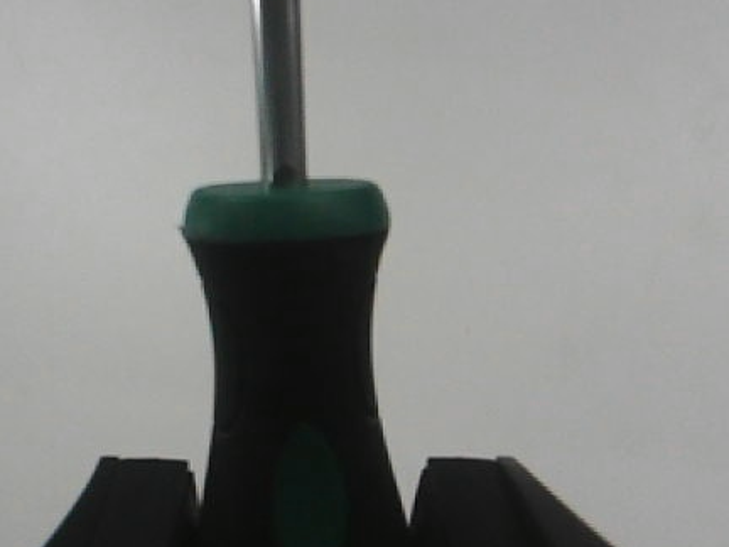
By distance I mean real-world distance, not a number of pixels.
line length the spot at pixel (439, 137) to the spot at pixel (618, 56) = 0.087 m
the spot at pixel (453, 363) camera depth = 0.344 m
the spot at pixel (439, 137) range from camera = 0.380 m
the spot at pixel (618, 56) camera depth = 0.387 m
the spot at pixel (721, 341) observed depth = 0.340 m
